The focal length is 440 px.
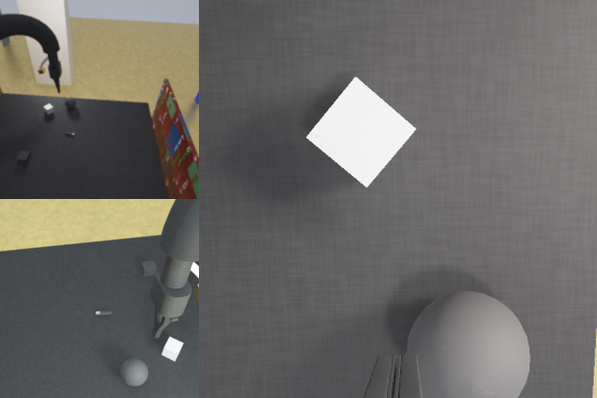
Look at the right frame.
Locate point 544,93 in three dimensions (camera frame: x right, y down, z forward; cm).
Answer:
(8.4, -6.1, 24.5)

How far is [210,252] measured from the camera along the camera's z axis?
0.268 metres

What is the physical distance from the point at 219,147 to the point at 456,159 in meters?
0.135

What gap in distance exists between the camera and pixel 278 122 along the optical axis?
25.4 cm

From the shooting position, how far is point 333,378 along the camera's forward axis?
0.910 ft

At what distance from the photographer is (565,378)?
272 millimetres

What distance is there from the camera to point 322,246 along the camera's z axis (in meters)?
0.264

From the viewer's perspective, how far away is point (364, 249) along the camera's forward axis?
26.4 centimetres

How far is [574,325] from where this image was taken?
0.266m

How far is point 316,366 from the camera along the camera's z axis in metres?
0.277

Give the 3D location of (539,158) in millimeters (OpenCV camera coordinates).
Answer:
(83, -24, 251)

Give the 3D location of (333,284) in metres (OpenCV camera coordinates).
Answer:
(-0.039, 0.052, 0.268)

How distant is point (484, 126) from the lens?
24.9 cm

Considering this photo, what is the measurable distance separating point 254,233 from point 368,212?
6.8 centimetres
